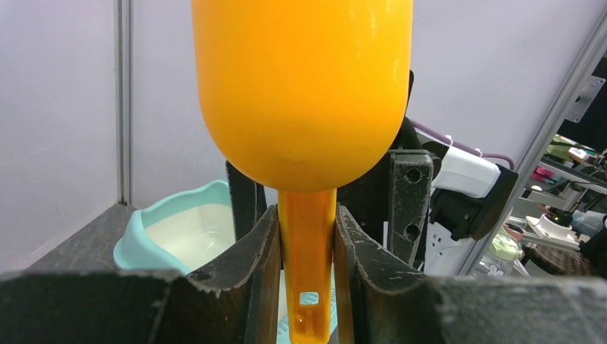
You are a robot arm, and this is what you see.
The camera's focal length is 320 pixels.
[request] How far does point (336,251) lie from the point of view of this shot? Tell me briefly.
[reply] It's about 0.119 metres away.
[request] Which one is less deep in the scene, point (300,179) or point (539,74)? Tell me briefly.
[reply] The closer one is point (300,179).
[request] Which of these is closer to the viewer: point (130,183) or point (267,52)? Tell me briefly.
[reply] Point (267,52) sits closer.
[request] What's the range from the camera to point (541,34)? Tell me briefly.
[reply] Point (541,34) sits about 0.664 metres away.
